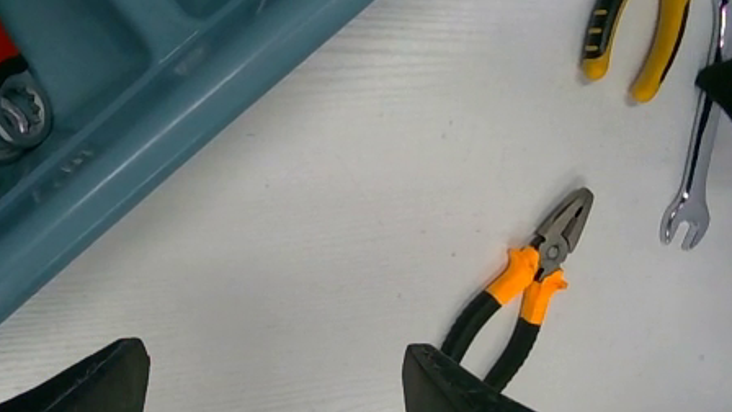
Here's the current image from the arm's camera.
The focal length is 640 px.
Which direction should the gripper move sideways to give the tray at (151, 38) a wide berth?
a. left
b. right
b.

Would a 0.06 meters advance of the gripper push its fingertips past the spot where they're even with the tray at (151, 38)?
a. No
b. Yes
a.

